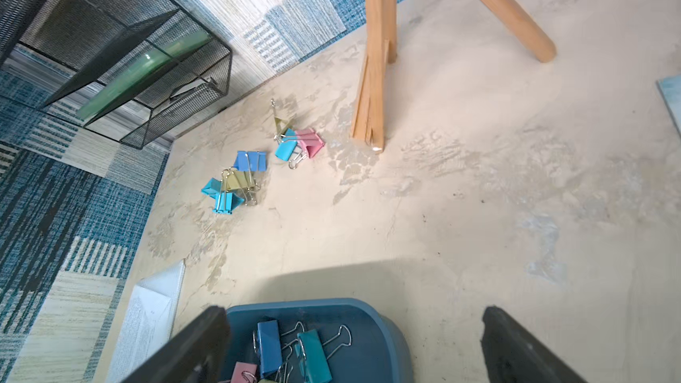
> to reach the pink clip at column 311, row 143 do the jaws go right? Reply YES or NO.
NO
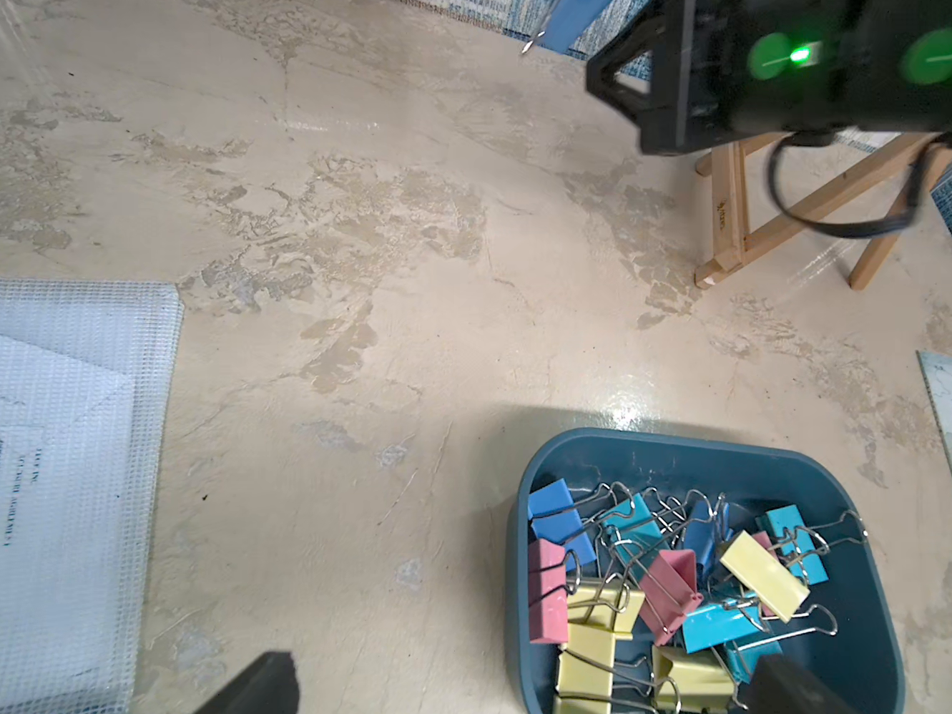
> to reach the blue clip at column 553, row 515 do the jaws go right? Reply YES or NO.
YES
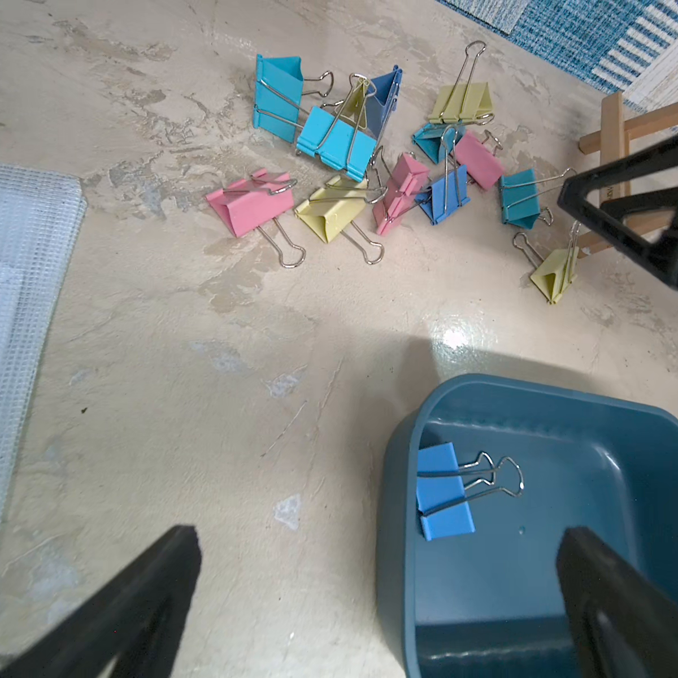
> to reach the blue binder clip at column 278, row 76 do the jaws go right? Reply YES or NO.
NO
